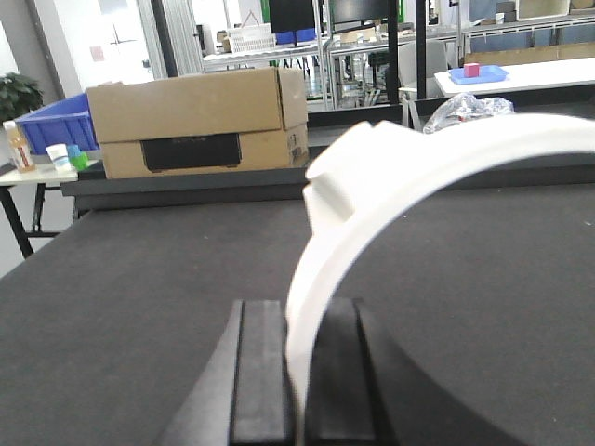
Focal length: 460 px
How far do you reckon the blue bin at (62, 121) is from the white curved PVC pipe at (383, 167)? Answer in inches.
Somewhere around 73.2 inches.
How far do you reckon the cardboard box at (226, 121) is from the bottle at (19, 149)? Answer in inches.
Somewhere around 42.4 inches.
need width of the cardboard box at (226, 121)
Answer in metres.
Looks like 0.215 metres.
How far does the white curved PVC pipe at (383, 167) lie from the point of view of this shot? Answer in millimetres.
It's 86 millimetres away.
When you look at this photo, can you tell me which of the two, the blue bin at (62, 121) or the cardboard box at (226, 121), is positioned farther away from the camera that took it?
The blue bin sits farther back.
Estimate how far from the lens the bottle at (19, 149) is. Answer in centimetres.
167.9 centimetres, roughly.
